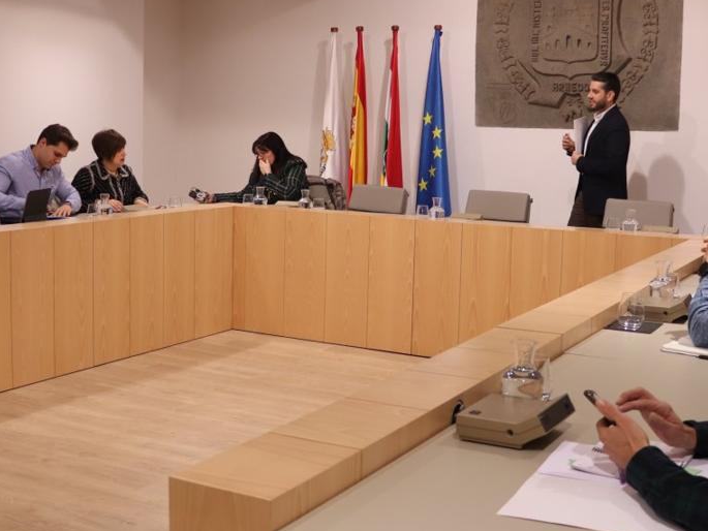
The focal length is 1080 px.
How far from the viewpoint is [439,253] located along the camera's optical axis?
260 inches

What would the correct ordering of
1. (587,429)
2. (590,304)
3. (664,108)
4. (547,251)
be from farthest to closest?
1. (664,108)
2. (547,251)
3. (590,304)
4. (587,429)

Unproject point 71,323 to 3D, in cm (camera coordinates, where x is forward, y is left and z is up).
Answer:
(601, 157, -32)

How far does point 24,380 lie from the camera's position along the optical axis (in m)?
5.75

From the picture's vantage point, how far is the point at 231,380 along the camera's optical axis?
602 cm

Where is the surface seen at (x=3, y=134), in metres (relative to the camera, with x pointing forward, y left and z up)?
(9.02, 2.96, 1.10)

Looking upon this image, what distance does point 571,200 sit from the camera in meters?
9.50

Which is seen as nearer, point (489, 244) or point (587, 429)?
point (587, 429)

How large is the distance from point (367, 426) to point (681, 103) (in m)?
7.38

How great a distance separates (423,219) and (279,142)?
5.32 ft

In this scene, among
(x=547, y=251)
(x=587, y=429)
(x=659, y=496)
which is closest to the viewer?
(x=659, y=496)

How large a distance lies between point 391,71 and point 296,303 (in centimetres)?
377

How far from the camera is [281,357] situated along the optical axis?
21.6ft

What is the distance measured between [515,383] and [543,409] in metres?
0.20

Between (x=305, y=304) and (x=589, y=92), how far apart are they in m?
2.62

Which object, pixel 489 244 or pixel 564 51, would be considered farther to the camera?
pixel 564 51

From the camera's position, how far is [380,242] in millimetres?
6739

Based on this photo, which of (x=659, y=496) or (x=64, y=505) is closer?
(x=659, y=496)

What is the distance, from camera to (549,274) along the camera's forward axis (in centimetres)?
630

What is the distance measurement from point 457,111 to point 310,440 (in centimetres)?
803

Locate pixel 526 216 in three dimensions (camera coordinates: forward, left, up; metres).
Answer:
(6.86, -1.10, 0.31)

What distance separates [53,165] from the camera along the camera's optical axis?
6.74 metres

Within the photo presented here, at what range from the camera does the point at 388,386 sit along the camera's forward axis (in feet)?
8.76
